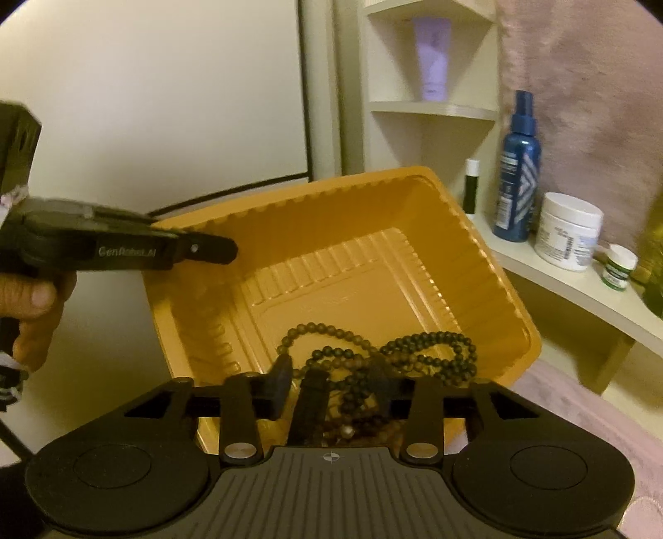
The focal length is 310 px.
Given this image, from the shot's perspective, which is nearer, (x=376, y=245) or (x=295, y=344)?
(x=295, y=344)

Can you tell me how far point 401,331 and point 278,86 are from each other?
1.498 feet

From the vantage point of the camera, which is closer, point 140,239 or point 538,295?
point 140,239

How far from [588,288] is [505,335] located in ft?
0.30

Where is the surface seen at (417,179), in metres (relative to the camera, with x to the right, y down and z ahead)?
(0.085, -0.103, 0.280)

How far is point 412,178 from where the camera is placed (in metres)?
0.28

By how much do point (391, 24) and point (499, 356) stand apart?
0.40 meters

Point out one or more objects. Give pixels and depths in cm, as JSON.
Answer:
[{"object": "tray", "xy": [332, 232], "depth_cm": 27.4}, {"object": "beads", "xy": [415, 348], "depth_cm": 26.1}]

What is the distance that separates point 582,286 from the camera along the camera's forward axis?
20.1cm

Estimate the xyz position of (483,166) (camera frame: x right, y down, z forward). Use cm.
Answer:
(18.6, -14.6, 32.4)

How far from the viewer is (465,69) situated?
28.1cm

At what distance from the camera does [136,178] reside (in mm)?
393

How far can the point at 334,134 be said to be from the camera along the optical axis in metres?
0.49

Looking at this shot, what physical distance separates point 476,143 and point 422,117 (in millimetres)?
88

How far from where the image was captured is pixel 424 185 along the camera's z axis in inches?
11.04

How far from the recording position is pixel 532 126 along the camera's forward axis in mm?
216

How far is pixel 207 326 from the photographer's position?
22.6 cm

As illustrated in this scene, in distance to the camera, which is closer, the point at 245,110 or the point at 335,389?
the point at 335,389
